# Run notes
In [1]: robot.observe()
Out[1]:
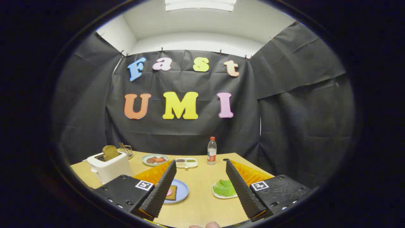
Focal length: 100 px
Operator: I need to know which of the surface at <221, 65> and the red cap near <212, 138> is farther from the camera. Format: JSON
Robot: {"result": "surface at <221, 65>"}
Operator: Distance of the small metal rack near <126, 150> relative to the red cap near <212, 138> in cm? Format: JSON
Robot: {"result_cm": 65.6}
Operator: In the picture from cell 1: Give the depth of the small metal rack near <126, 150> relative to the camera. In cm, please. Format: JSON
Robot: {"result_cm": 54.0}
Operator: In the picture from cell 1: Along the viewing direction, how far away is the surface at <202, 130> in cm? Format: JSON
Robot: {"result_cm": 100.2}
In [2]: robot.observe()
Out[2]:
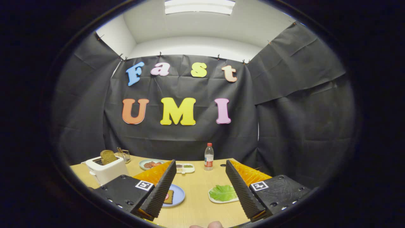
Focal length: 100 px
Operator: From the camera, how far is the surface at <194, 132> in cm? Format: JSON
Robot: {"result_cm": 99.1}
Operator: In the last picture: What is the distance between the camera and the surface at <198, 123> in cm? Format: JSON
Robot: {"result_cm": 102.1}
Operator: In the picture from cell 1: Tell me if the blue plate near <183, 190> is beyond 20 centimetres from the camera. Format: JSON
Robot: {"result": true}
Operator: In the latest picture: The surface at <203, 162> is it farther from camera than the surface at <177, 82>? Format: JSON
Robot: {"result": false}
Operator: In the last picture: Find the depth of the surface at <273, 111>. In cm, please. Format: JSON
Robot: {"result_cm": 83.6}
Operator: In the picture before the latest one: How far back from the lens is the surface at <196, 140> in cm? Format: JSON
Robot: {"result_cm": 98.3}
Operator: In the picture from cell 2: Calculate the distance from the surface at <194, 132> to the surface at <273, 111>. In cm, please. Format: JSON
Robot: {"result_cm": 83.4}
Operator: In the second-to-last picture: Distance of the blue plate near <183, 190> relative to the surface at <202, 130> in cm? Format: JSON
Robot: {"result_cm": 72.8}
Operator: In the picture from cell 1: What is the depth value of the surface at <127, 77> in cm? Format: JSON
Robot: {"result_cm": 87.2}
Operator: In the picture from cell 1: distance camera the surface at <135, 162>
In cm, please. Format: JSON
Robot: {"result_cm": 53.4}
